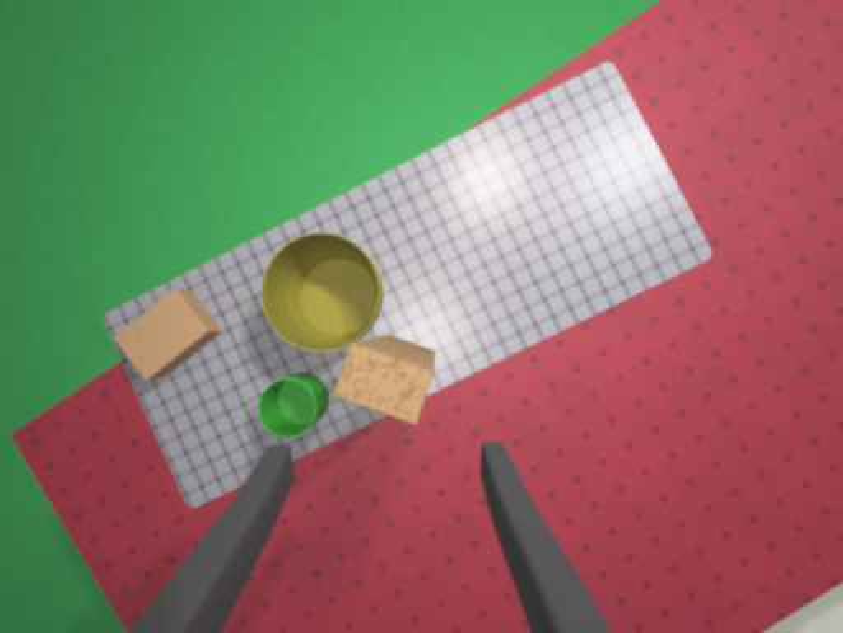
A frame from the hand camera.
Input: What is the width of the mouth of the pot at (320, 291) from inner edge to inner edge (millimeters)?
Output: 106 millimeters
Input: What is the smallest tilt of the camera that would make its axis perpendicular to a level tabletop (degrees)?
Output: 3 degrees
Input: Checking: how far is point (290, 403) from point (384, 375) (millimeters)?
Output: 228 millimeters
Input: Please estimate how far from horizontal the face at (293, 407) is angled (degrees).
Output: 0 degrees
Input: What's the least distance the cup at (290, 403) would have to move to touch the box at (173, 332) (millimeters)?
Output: 88 millimeters
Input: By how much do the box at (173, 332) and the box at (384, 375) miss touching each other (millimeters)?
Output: 177 millimeters
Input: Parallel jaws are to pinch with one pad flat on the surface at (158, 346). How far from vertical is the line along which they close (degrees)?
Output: 0 degrees
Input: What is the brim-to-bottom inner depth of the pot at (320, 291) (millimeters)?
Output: 65 millimeters
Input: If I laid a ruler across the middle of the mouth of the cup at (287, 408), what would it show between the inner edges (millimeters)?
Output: 54 millimeters
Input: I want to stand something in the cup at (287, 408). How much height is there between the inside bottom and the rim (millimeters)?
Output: 41 millimeters
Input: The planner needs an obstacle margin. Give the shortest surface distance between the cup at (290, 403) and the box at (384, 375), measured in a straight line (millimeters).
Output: 63 millimeters
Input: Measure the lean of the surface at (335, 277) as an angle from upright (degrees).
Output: 90 degrees
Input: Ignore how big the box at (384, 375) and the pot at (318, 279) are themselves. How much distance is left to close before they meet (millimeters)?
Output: 14 millimeters
